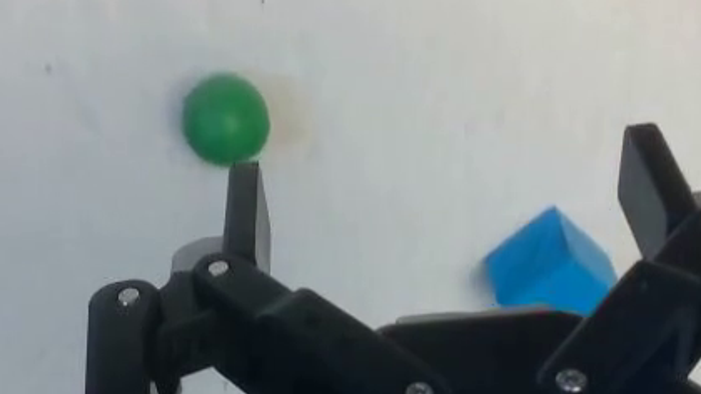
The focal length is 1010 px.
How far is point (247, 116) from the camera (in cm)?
48.8
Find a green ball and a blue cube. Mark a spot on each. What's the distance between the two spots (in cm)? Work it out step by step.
Green ball: pixel (224, 111), depth ≈ 48.5 cm
Blue cube: pixel (551, 264), depth ≈ 52.6 cm
Offset across the image ≈ 18.0 cm
Depth offset = 52.6 - 48.5 = 4.1 cm
Straight-line distance = sqrt(offset across the image^2 + depth offset^2) = sqrt(18.0^2 + 4.1^2) = 18.5 cm
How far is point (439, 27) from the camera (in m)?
0.49
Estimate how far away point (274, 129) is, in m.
0.53
